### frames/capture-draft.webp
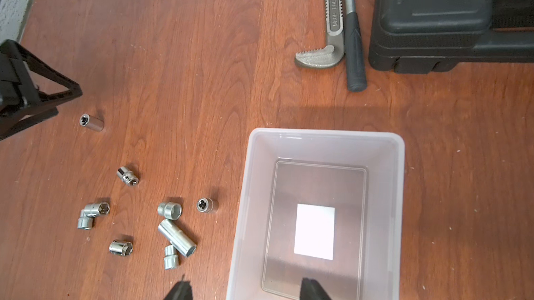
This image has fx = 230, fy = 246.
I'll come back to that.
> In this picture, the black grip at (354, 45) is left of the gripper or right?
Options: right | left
right
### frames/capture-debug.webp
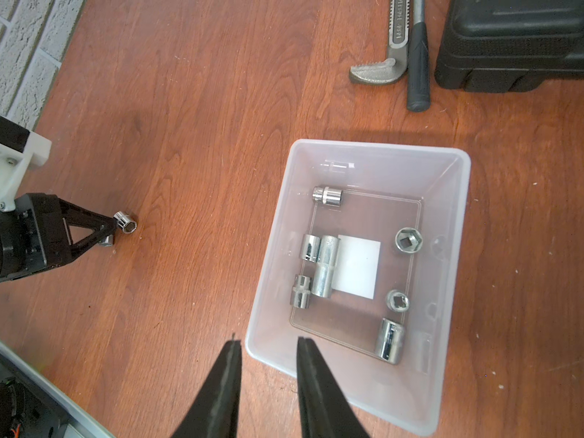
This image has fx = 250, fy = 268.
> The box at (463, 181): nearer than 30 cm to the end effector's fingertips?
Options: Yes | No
Yes
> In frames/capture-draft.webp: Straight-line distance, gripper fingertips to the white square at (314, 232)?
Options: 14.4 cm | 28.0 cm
14.4 cm
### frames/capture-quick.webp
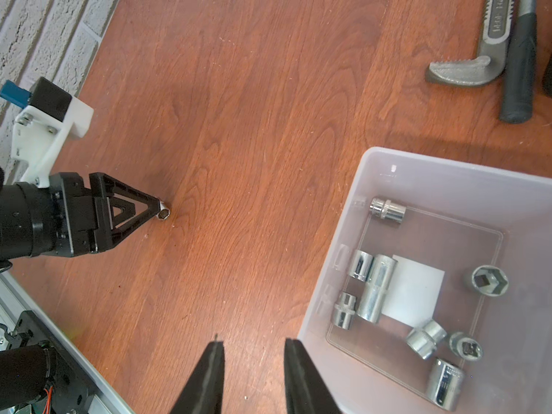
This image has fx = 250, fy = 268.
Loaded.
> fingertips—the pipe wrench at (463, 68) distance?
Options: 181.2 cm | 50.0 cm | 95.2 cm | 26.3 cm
26.3 cm
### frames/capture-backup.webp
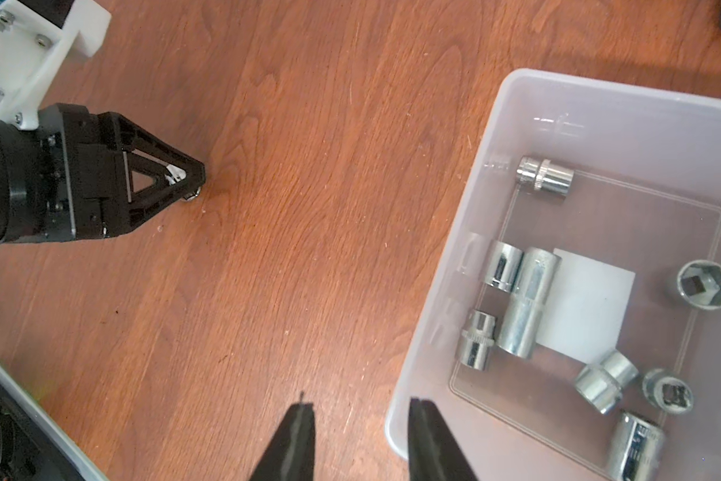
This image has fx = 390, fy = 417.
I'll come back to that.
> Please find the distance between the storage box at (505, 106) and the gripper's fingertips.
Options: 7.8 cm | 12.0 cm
12.0 cm
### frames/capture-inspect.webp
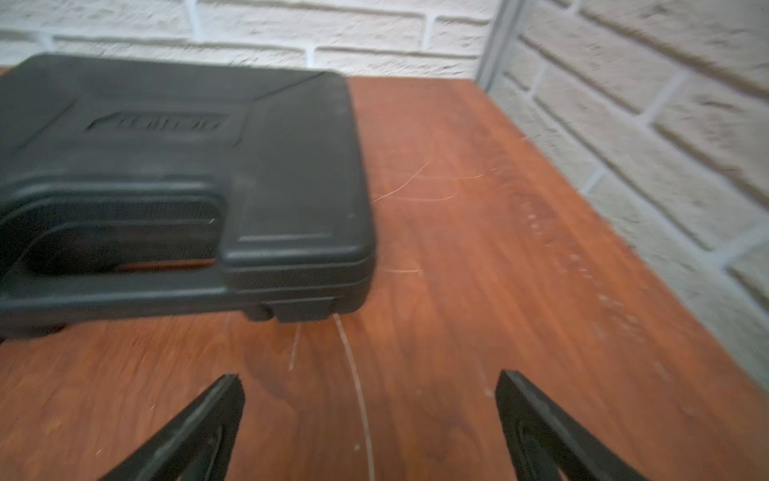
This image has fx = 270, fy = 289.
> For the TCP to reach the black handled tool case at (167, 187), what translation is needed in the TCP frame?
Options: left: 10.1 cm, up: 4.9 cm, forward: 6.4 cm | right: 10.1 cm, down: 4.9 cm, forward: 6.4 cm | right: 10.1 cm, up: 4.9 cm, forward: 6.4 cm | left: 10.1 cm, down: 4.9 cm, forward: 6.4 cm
left: 10.1 cm, up: 4.9 cm, forward: 6.4 cm
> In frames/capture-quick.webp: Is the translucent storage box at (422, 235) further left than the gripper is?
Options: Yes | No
No
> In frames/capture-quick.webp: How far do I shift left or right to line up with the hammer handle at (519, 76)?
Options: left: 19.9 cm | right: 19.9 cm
right: 19.9 cm
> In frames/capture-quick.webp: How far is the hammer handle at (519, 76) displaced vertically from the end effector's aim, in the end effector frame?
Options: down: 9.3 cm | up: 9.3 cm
up: 9.3 cm
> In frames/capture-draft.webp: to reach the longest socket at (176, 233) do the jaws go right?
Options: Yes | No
No
